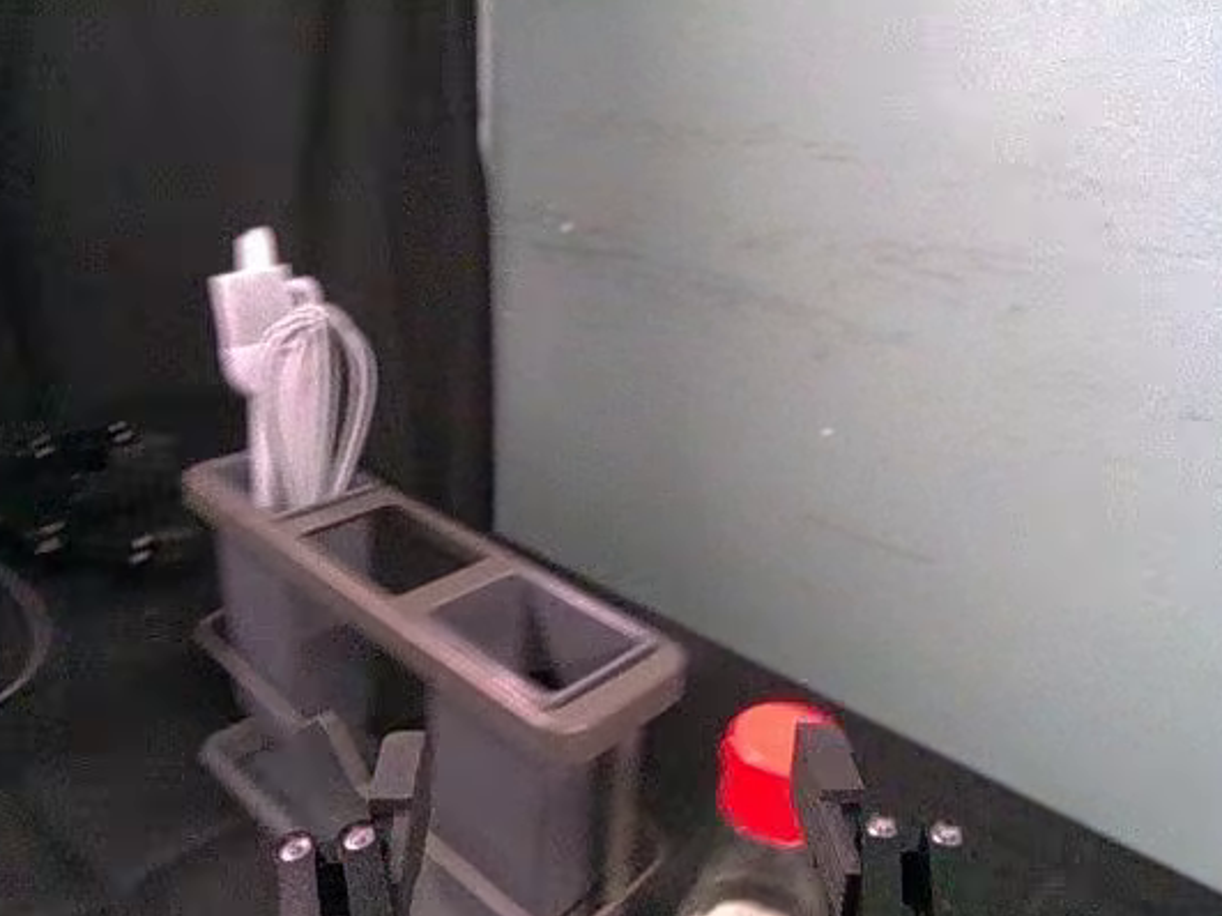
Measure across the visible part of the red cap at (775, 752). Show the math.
True size: about 3.6 cm
Opposite edges: (748, 836), (792, 702)
Size in the image = sqrt((792 - 748)^2 + (836 - 702)^2) = 141 px
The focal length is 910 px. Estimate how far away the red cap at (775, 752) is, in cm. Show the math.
Distance from the camera = focal length * true size / size in the image = 910 * 3.6 / 141 = 23.2 cm
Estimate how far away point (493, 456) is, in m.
1.119
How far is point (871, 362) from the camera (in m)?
0.769
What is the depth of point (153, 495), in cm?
50.2
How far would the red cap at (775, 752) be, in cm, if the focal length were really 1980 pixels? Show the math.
Distance from the camera = focal length * true size / size in the image = 1980 * 3.6 / 141 = 50.6 cm
